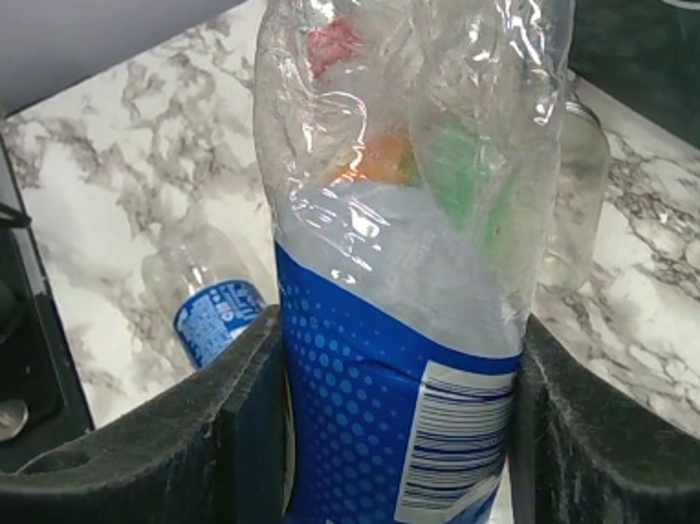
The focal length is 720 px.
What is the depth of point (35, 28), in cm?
68.2
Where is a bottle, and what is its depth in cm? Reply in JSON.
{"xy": [416, 32], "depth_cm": 12.3}
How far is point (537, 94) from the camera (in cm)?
12.6
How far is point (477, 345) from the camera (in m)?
0.118
